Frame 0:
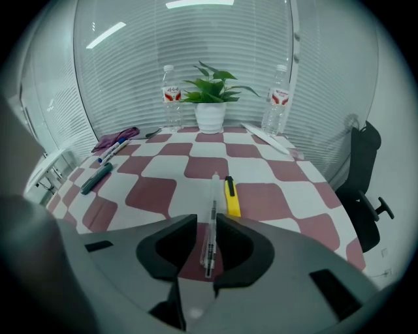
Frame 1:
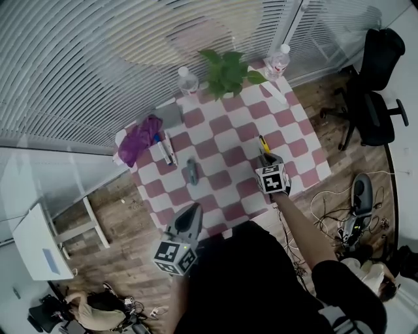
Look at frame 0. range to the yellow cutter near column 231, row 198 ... 0.129 m
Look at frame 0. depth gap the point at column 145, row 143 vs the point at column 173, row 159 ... 0.077 m
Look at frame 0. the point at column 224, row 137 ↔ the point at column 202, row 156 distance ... 0.121 m
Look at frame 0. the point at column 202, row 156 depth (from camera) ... 0.224 m
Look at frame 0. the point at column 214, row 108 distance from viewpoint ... 0.252 m
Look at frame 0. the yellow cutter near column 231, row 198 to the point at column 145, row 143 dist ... 0.316 m
